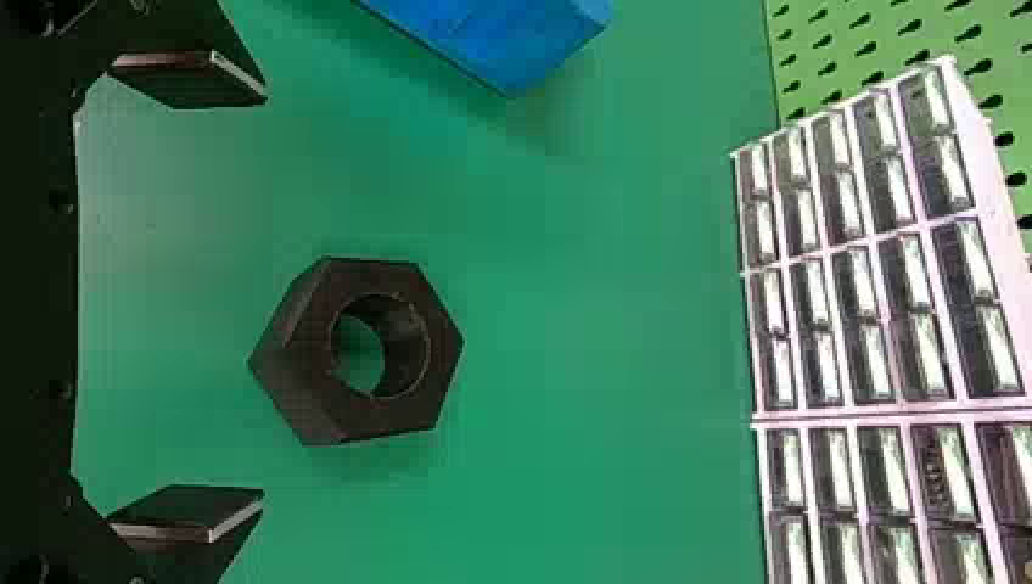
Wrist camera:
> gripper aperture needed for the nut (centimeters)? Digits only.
9.6
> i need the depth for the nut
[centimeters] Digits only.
25.6
